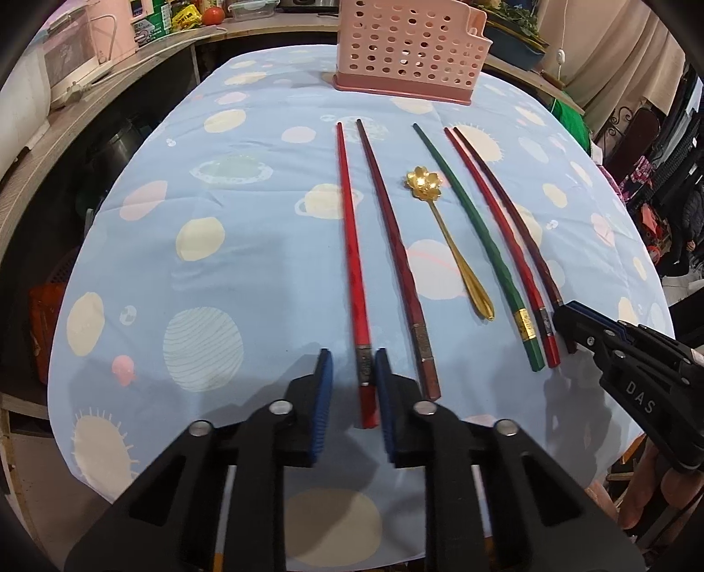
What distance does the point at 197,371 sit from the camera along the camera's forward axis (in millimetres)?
117

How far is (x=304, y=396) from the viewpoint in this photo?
0.087 m

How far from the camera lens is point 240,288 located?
140 mm

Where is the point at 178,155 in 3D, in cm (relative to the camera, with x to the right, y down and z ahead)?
(-15.9, -11.8, 18.9)

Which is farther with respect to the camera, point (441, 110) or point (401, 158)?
point (441, 110)

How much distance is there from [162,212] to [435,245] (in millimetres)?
196

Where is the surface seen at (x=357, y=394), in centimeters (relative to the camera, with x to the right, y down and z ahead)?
(0.2, 5.2, 12.2)

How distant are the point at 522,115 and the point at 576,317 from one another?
0.376 meters

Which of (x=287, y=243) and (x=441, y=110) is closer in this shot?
(x=287, y=243)

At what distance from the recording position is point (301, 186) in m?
0.178

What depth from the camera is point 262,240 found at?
15.5cm

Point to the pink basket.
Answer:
[408,48]

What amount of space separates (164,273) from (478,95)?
463 mm

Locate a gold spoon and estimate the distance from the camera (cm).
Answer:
[471, 283], 15.4 cm

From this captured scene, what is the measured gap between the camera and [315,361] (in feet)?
0.418

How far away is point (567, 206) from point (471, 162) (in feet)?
0.406

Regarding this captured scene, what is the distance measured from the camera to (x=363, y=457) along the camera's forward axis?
0.108 m

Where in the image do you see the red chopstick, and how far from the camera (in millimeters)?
(352, 246), 158 millimeters

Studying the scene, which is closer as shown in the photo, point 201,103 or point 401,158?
point 401,158

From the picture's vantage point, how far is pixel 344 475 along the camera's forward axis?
103 mm
